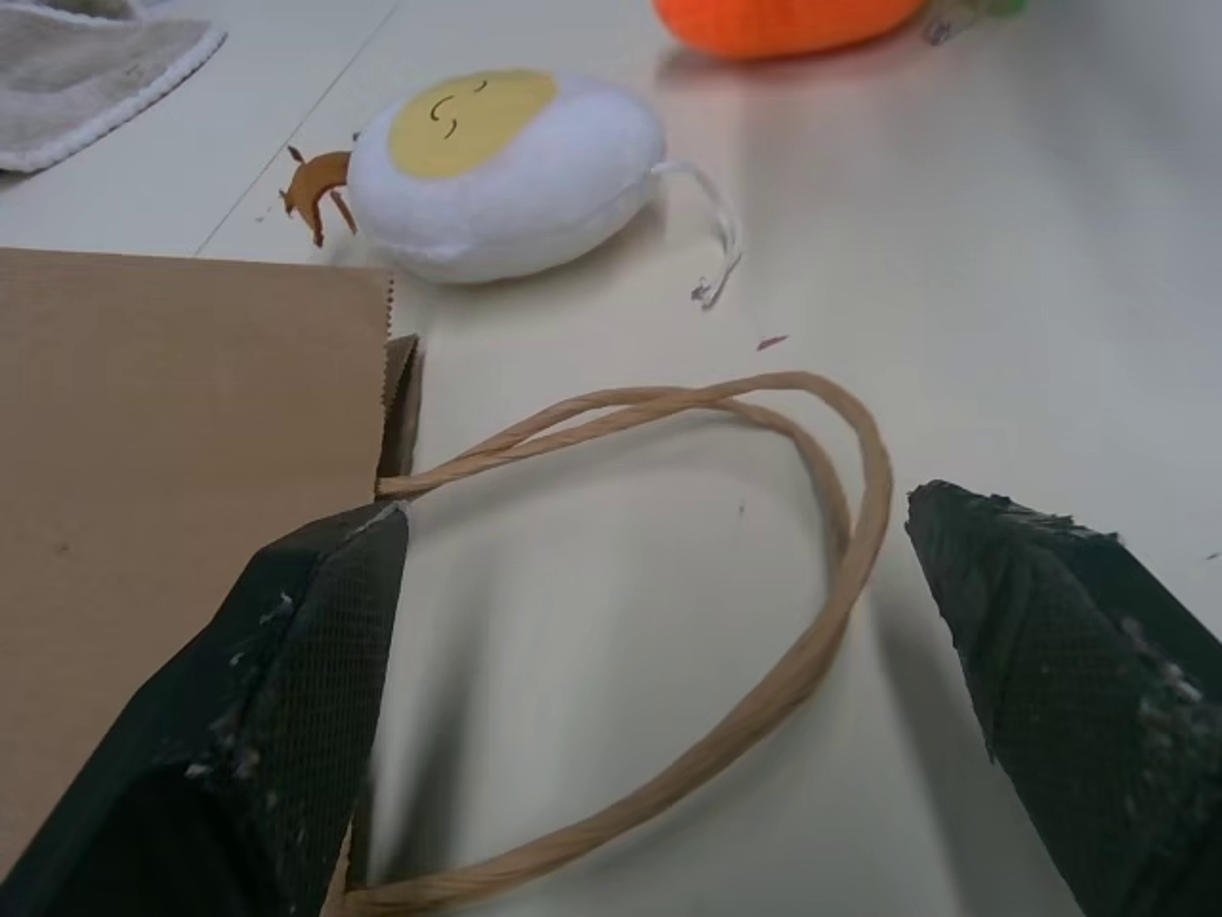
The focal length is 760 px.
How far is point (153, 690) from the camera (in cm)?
6.2
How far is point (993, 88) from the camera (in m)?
0.21
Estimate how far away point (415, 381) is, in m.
0.19
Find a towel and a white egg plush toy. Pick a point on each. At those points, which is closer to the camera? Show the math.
Towel: pixel (79, 75), depth ≈ 45.0 cm
White egg plush toy: pixel (493, 176), depth ≈ 18.5 cm
Comparison: 18.5 < 45.0
Closer to the camera: white egg plush toy
